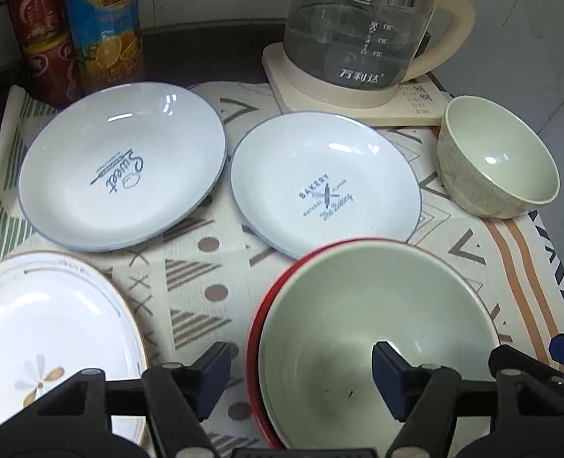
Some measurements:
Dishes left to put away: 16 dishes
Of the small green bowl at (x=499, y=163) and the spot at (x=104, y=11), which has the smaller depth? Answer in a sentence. Out of the small green bowl at (x=499, y=163) and the spot at (x=104, y=11), closest to the camera is the spot at (x=104, y=11).
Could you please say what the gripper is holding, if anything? Nothing that can be seen
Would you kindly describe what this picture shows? Several dishes, a glass jug on a base and some cans or similar containers sit on a patterned cloth, with black gripper parts in the foreground.
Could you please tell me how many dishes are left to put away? There are 16 dishes left to put away.
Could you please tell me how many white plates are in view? Three plates
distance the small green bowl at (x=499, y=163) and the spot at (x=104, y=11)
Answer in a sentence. As the crow flies, the small green bowl at (x=499, y=163) to the spot at (x=104, y=11) is 0.465 meters.
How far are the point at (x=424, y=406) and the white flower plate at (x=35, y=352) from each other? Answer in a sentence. Measured in 3D, the distance from the point at (x=424, y=406) to the white flower plate at (x=35, y=352) is 0.284 meters.
